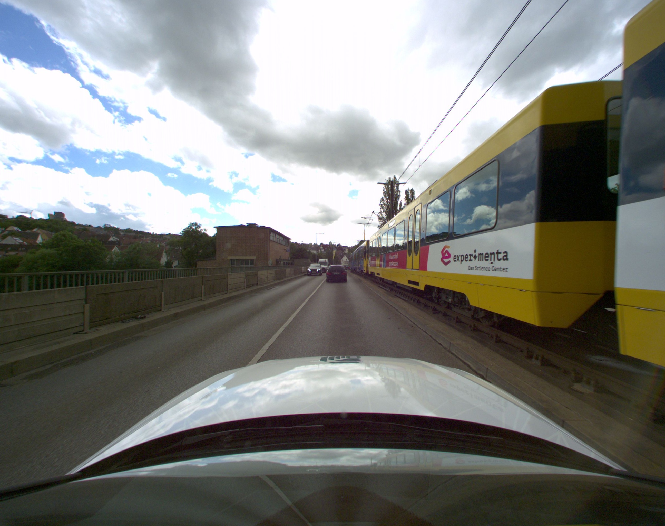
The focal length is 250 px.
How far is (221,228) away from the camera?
51.1m

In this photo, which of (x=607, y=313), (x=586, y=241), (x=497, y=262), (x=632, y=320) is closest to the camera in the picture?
(x=632, y=320)

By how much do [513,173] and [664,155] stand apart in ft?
5.55

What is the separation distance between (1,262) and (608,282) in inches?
4957

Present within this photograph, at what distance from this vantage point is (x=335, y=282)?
20.7 metres

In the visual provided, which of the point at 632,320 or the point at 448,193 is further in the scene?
the point at 448,193

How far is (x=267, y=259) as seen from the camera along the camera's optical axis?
51.0m

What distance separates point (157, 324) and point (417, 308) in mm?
7020

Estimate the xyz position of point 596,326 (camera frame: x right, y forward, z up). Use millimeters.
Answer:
(2478, 2379, -615)

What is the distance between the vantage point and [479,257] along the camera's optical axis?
4.31 meters

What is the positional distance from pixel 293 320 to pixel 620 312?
240 inches

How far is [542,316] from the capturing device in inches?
136

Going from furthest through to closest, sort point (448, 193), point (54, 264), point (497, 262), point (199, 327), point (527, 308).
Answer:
1. point (54, 264)
2. point (199, 327)
3. point (448, 193)
4. point (497, 262)
5. point (527, 308)

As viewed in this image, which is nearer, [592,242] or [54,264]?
[592,242]

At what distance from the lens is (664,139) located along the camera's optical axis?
189 centimetres

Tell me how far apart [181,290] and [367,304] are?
6.40 meters

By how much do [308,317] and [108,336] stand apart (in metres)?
4.37

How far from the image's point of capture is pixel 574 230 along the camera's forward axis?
8.48 ft

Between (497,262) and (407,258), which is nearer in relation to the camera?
(497,262)

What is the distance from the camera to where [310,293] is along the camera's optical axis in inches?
522

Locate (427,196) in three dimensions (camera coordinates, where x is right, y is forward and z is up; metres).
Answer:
(2.56, 7.01, 1.82)

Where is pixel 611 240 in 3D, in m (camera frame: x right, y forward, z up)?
(2.46, 2.23, 0.18)

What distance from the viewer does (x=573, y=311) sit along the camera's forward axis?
8.53ft
